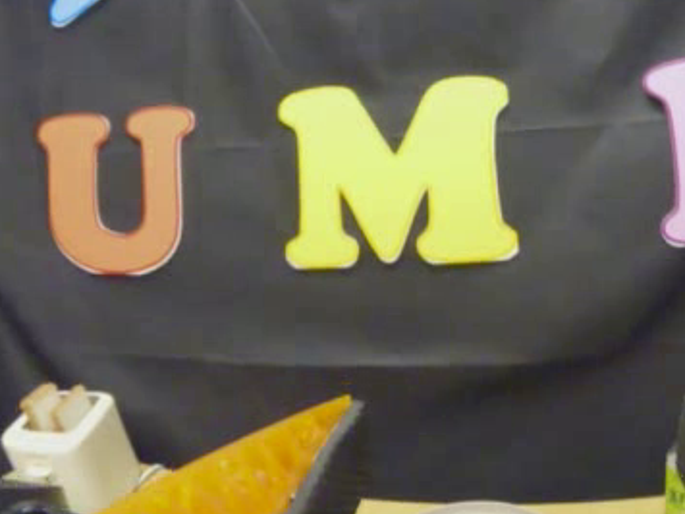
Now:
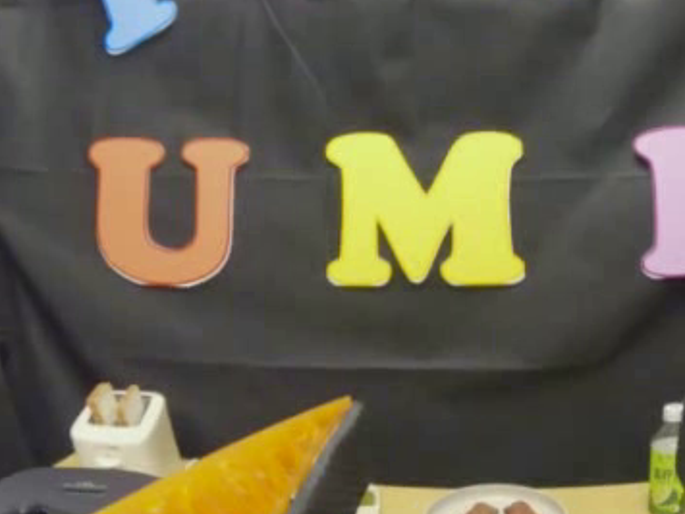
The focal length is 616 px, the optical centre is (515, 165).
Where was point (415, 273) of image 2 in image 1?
[387, 250]
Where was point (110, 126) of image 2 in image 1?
[58, 104]
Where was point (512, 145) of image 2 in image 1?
[495, 92]
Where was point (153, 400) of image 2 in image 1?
[99, 403]
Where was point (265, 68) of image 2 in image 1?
[210, 25]
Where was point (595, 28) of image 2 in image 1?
out of view
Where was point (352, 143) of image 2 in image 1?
[307, 101]
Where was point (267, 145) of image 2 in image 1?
[215, 111]
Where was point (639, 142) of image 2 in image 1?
[650, 79]
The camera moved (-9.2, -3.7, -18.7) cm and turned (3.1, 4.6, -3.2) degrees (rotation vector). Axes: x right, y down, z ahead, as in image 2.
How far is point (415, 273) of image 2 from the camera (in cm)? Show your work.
Same point in image 1: (387, 250)
Lens distortion: too large to triangulate
Depth: about 104.6 cm
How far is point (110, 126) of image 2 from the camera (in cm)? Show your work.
Same point in image 1: (58, 104)
Lens distortion: too large to triangulate
Depth: about 96.4 cm
